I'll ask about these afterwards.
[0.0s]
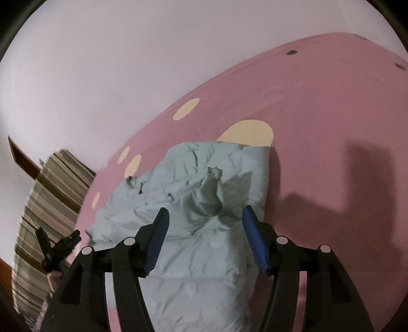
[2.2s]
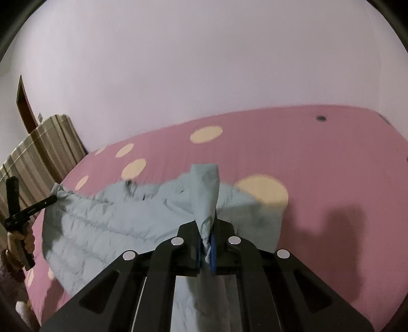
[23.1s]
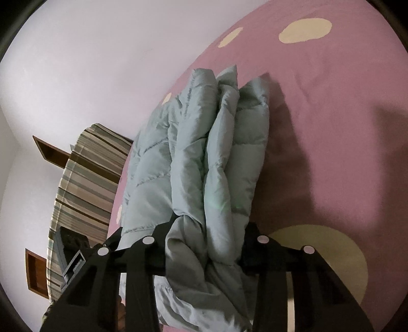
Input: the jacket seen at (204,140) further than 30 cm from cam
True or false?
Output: false
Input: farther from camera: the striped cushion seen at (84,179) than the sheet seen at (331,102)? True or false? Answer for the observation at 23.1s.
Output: true
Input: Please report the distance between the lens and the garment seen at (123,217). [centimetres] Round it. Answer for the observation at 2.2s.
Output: 30 cm from the camera.
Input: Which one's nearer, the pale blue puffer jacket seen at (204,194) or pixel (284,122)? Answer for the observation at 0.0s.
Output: Pretty sure it's the pale blue puffer jacket seen at (204,194).
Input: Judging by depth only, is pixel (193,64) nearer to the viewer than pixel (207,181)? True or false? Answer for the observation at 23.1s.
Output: false
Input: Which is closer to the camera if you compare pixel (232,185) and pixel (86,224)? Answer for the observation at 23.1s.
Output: That's pixel (232,185).
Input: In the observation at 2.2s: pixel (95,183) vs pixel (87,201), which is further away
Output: pixel (95,183)
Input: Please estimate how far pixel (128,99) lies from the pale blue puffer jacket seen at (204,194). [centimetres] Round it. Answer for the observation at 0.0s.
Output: Roughly 69 cm.
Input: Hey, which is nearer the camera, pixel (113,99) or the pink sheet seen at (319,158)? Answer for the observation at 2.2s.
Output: The pink sheet seen at (319,158), I think.
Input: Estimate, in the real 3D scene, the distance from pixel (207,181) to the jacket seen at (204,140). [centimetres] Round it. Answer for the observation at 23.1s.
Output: Straight line: 3 cm.
